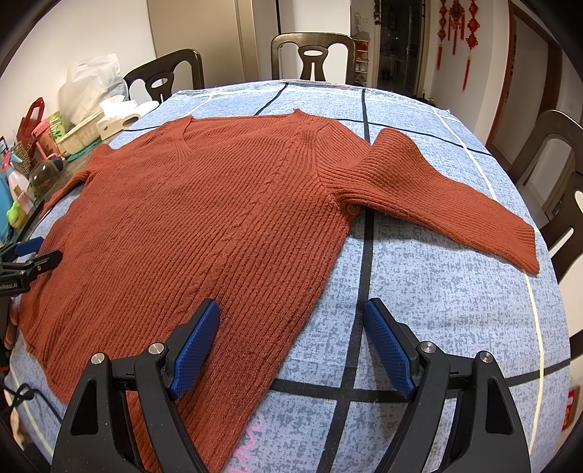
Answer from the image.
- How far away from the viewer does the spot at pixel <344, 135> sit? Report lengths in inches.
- 8.8 inches
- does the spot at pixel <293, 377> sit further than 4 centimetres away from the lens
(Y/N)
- Y
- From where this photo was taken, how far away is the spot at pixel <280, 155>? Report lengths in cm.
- 20.0 centimetres
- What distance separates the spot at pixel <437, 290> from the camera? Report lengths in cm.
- 11.6 centimetres
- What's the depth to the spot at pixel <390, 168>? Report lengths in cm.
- 15.2 centimetres
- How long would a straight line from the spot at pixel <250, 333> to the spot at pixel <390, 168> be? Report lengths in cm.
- 14.8 centimetres
